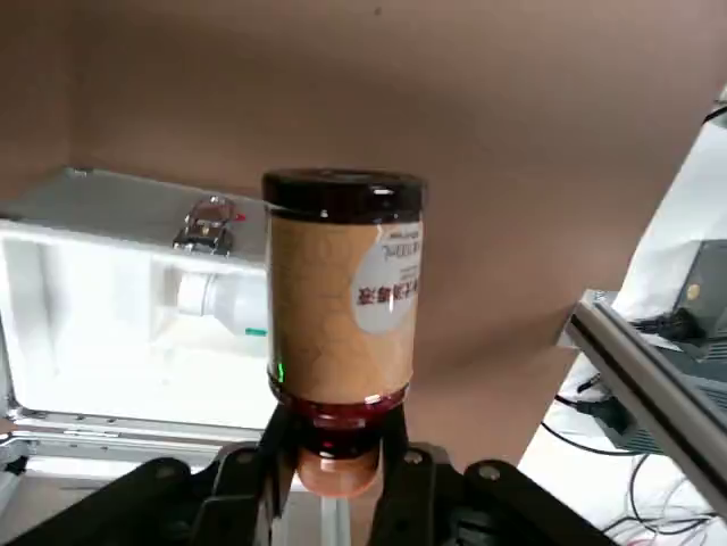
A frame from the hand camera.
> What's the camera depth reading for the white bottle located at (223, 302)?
Around 27.5 cm
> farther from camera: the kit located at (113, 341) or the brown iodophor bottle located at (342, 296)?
The kit
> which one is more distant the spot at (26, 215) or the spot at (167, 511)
The spot at (26, 215)
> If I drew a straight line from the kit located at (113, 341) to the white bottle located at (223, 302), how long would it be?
Around 10.8 cm
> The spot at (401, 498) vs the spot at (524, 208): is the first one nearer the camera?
Yes
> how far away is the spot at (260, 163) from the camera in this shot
Around 35.1 cm
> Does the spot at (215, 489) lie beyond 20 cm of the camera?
No
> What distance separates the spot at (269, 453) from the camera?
Around 11.5 cm
